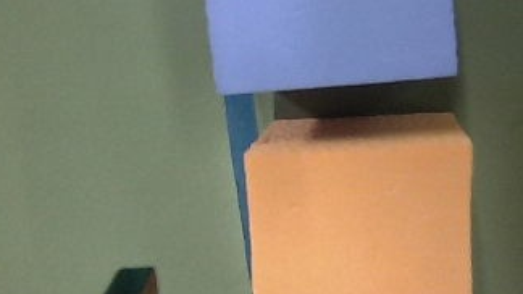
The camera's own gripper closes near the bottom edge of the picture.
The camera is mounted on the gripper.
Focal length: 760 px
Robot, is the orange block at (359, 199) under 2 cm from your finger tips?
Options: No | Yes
No
